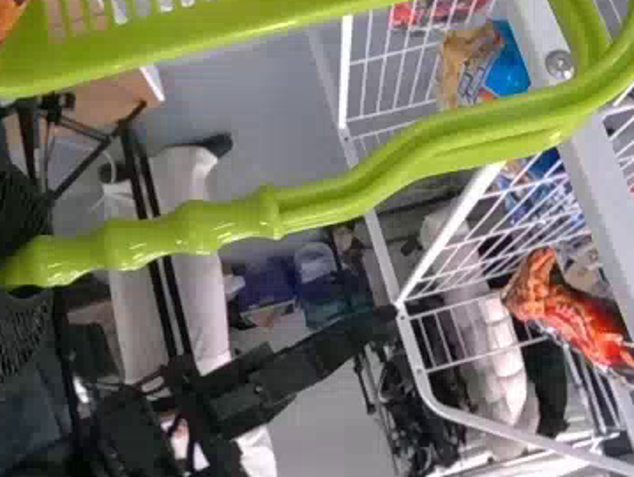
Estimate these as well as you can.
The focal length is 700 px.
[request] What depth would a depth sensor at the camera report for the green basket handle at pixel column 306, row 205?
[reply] 16.3 centimeters
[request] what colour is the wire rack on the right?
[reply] white
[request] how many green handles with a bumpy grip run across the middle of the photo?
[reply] there's just one.
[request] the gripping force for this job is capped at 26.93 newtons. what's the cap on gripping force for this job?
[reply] it's capped at 26.93 newtons.
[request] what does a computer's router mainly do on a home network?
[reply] passes data between devices and the internet
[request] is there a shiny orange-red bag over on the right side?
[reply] yes, there's a shiny orange-red bag on the right.
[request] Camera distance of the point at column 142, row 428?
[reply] 51.7 centimeters
